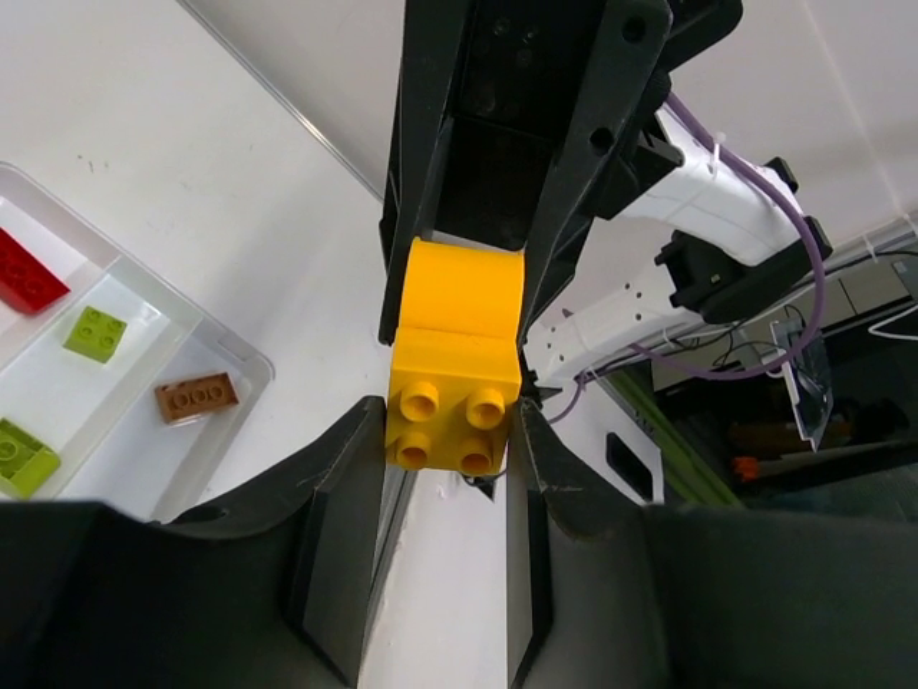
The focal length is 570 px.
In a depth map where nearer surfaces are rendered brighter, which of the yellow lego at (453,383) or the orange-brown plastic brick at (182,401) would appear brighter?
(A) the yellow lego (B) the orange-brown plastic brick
A
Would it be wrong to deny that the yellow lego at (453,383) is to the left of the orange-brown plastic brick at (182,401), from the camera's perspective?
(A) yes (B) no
B
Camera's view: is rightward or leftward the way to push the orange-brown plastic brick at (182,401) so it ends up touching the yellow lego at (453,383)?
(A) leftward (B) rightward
B
